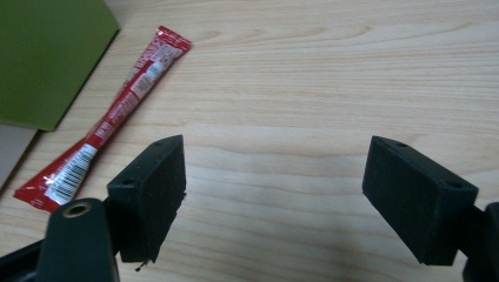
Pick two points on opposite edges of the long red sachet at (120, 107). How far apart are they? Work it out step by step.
Real span ~ 14.7 cm
Edge pixels: (34, 206), (182, 36)
Span in pixels = sqrt((182 - 34)**2 + (206 - 36)**2) = 225 px
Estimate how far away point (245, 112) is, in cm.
16.2
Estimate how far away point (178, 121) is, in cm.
16.6
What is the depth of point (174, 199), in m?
0.089
